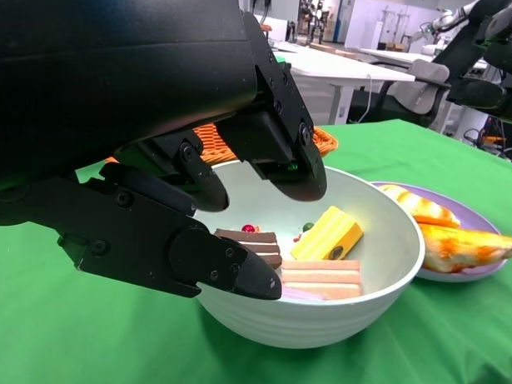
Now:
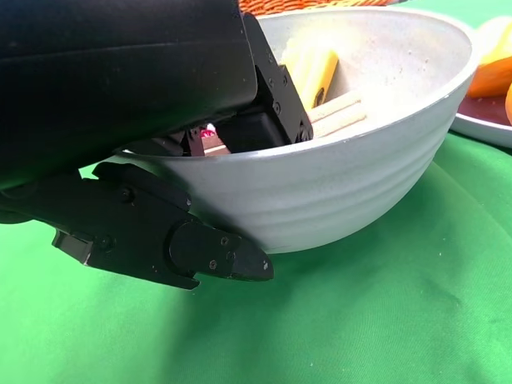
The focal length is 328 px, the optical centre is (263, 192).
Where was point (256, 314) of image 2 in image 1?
[237, 374]
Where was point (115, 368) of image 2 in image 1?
out of view
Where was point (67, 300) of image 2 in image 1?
[81, 356]
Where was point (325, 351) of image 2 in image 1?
out of view
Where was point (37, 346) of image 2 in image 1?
out of view
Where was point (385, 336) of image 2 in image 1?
out of view
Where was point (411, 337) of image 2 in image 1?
out of view
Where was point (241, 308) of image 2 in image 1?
[225, 370]
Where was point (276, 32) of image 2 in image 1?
hidden
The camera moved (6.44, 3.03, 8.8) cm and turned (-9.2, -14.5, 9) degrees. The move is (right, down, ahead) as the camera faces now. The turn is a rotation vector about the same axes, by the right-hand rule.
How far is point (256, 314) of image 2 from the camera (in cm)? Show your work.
Same point in image 1: (237, 374)
Lens distortion: small
Corrected for the turn = (237, 374) rotated by (9.2, 14.5, -9) degrees = (343, 309)
Shift in x = 343 - 256 = 87 px
Pixels from centre = 343 - 263 = 80 px
Depth = (focal length * move right - pixels from centre * move ahead) / shift = (328 * 6.44 - 80 * 8.8) / 87 = (2112.32 - 704) / 87 = 1408.32 / 87 = 16.2 cm
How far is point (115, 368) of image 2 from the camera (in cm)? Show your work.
Same point in image 1: out of view, so can't triangulate
Depth by eye: about 15.3 cm
